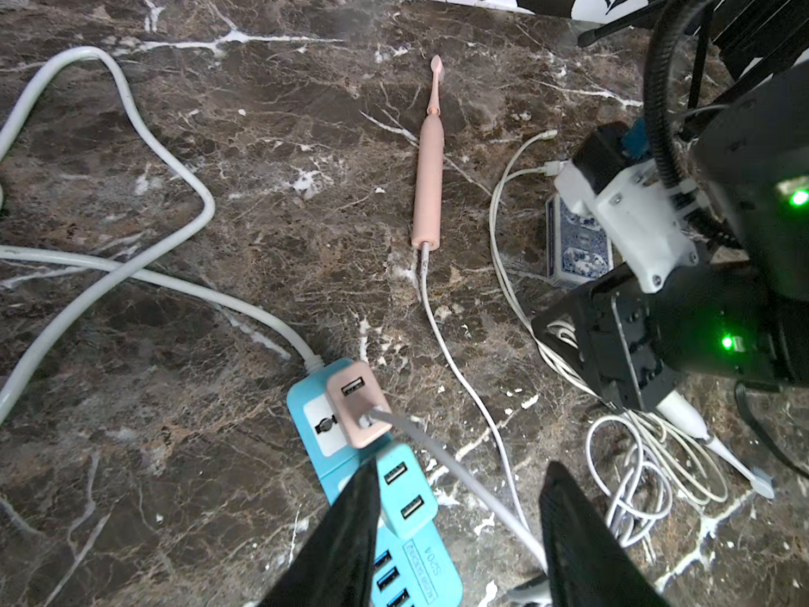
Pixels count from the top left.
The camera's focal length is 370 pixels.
Given the teal power strip and the pink toothbrush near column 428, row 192, the closer one to the gripper is the teal power strip.
Only counting the approach direction, the pink USB adapter is forward of the fingertip plane by 8.5 cm.
The pink USB adapter lies to the gripper's left.
